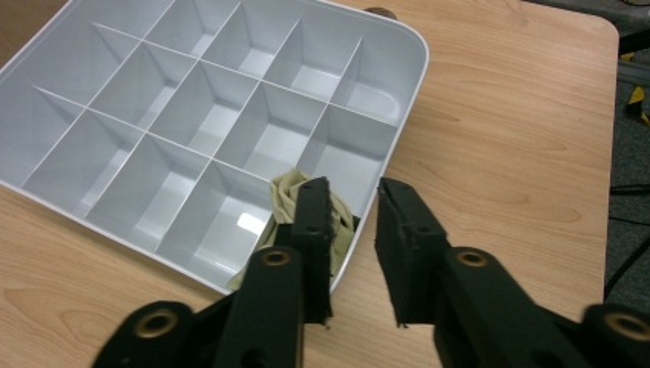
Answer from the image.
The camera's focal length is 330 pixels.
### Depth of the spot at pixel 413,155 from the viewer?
30.3 cm

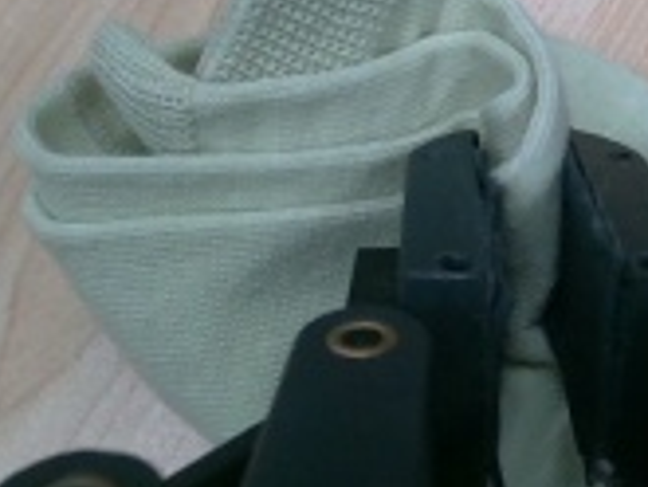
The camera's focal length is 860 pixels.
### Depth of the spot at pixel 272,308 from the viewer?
9.1 cm

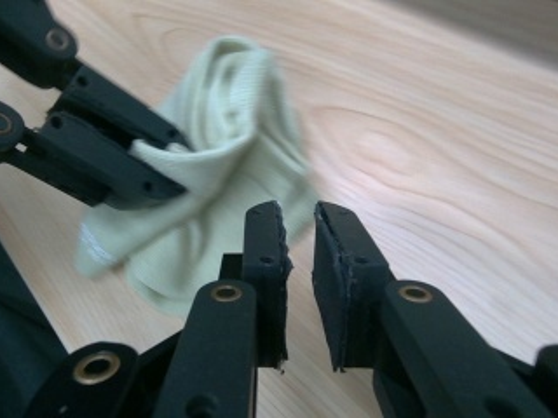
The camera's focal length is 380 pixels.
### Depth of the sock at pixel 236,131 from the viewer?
11.8 cm

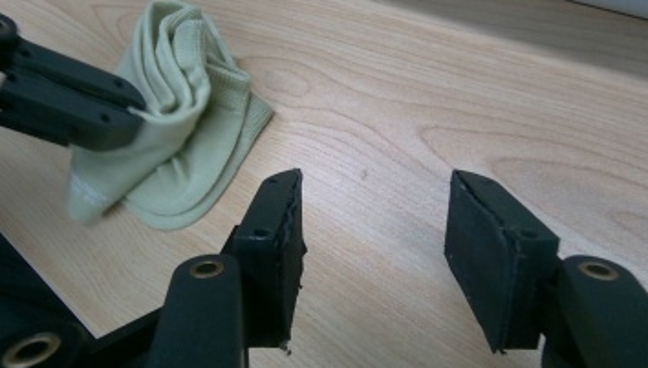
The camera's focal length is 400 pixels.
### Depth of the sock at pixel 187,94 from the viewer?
15.9 cm

